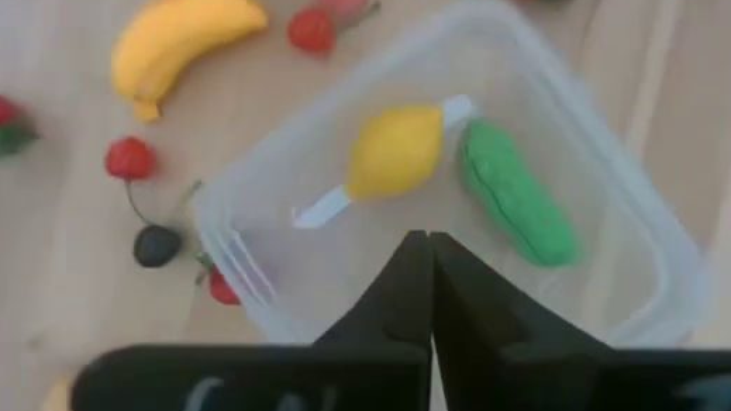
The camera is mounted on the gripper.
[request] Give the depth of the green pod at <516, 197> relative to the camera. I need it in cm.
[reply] 22.7 centimeters from the camera.
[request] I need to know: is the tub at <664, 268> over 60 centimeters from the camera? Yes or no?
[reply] No.
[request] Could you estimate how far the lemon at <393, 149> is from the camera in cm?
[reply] I'd estimate 21.9 centimeters.
